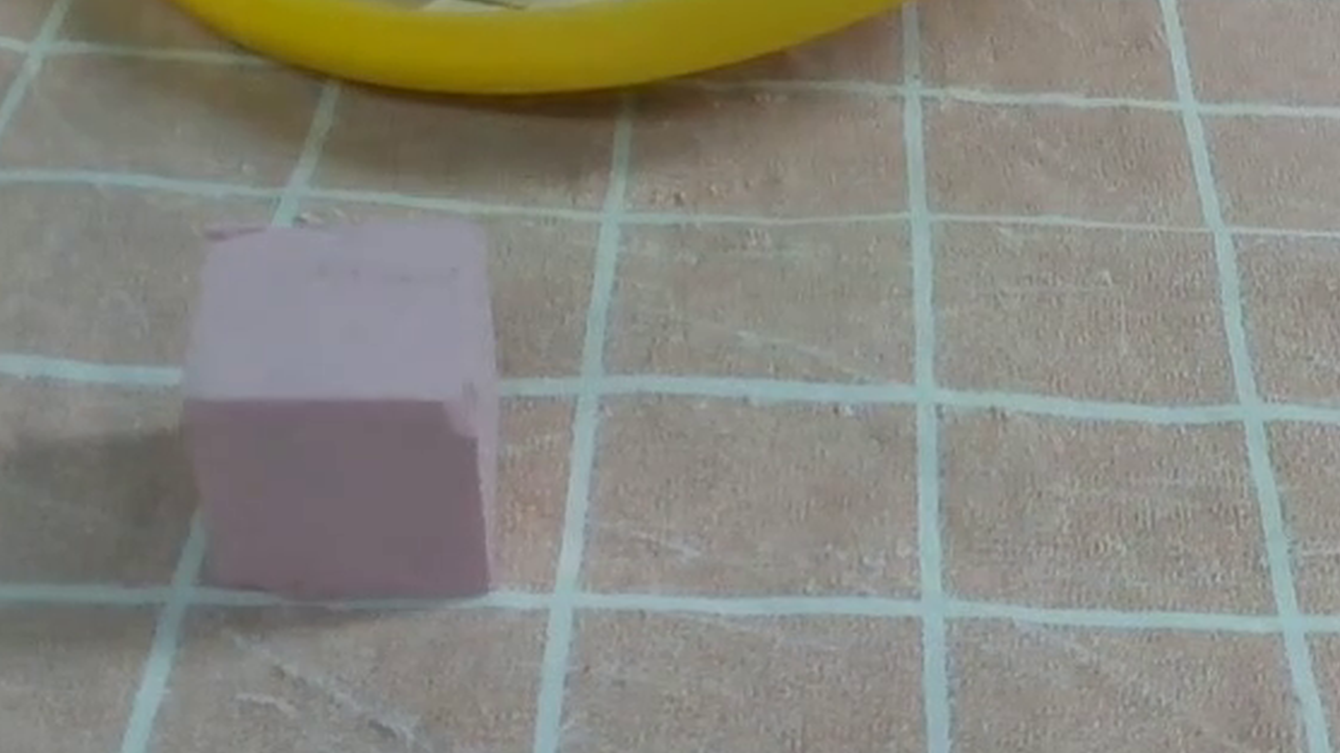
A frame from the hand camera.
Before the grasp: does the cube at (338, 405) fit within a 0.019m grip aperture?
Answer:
No.
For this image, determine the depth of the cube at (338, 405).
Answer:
Approximately 25.4cm.
